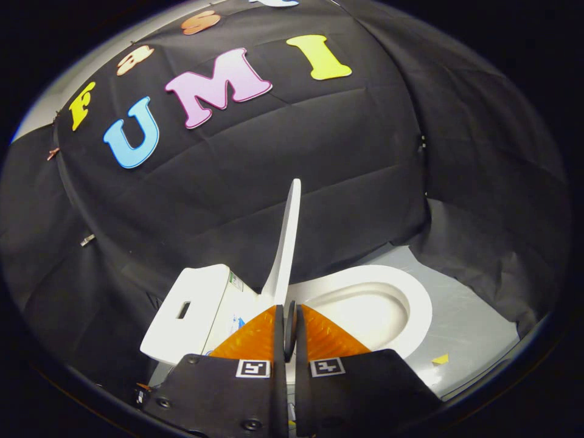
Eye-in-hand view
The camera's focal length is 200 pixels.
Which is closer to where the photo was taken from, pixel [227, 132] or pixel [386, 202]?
Pixel [227, 132]
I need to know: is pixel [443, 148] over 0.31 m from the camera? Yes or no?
Yes
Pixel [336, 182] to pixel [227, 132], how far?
Approximately 0.523 m
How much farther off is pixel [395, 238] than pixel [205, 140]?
Approximately 0.404 m
